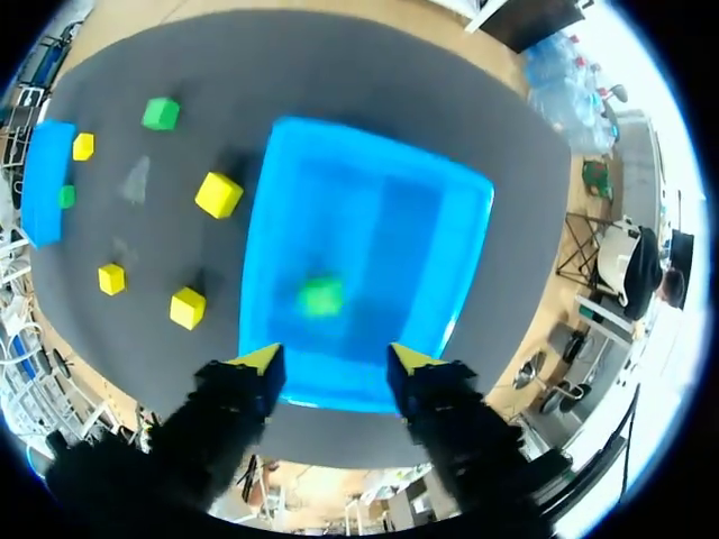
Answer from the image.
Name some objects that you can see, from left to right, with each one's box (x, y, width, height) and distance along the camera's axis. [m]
yellow cube: [170, 287, 37, 43], 0.207 m
yellow cube: [194, 172, 50, 47], 0.183 m
blue plastic tray: [239, 118, 254, 295], 0.223 m
green cube: [299, 277, 45, 41], 0.201 m

